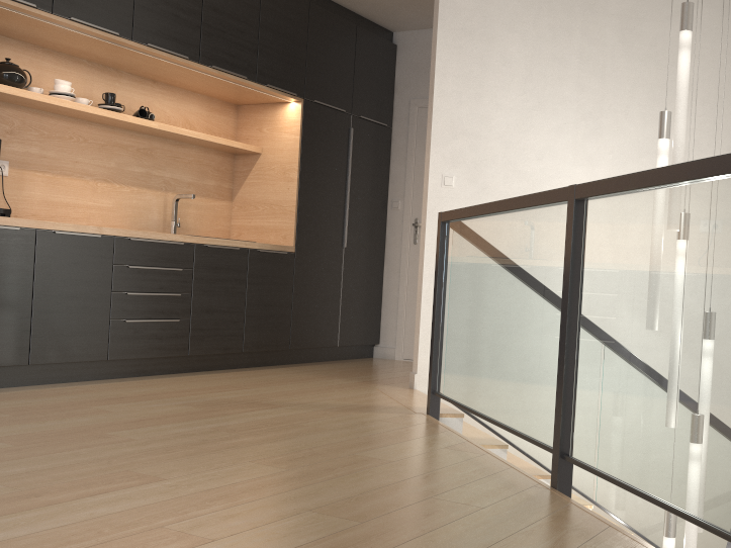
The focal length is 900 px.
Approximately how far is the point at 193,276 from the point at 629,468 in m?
3.63

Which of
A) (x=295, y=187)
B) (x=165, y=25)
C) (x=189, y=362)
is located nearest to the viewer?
(x=165, y=25)

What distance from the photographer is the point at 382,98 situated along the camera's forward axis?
7276 mm

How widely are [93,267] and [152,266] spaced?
1.45 feet

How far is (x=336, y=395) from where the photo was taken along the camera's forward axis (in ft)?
16.2

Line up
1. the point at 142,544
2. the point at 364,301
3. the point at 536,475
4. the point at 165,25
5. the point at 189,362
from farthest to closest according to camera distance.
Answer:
the point at 364,301 > the point at 189,362 > the point at 165,25 > the point at 536,475 > the point at 142,544

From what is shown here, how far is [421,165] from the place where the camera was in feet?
23.8

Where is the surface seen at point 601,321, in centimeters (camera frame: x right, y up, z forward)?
(72, -14, 270)

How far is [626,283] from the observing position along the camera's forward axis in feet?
8.41

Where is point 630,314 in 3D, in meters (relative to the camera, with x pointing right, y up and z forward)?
(0.76, -0.12, 2.53)

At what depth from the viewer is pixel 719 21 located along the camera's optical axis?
5.78 meters

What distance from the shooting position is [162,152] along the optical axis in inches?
241

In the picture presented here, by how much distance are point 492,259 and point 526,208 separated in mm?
401

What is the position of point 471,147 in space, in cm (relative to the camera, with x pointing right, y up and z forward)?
(65, 77, 544)

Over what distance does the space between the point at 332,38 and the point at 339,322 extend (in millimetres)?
2117

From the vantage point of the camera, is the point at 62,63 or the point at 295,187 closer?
the point at 62,63

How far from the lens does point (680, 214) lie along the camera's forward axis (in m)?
2.30

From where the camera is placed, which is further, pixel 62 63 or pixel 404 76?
pixel 404 76

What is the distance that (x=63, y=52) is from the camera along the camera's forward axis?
5.40 meters

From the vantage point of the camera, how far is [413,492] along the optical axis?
2764 mm

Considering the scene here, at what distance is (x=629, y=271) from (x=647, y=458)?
0.53 meters

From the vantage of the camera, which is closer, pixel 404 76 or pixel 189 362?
pixel 189 362

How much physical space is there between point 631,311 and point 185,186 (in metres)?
4.35
